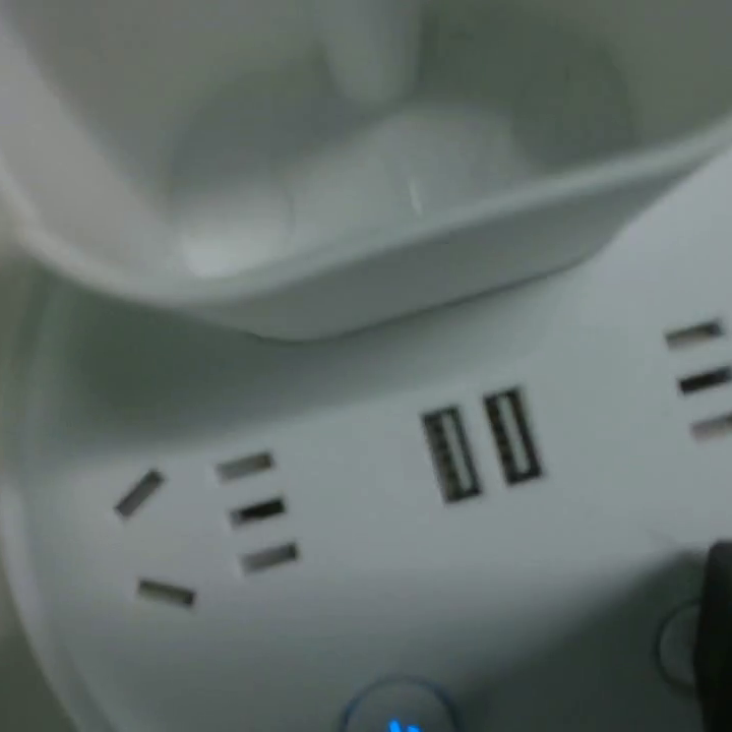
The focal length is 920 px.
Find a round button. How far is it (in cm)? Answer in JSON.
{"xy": [404, 703], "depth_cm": 12.0}
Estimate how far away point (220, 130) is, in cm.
12.3
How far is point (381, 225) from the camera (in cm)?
12.5
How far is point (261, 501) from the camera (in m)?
0.12
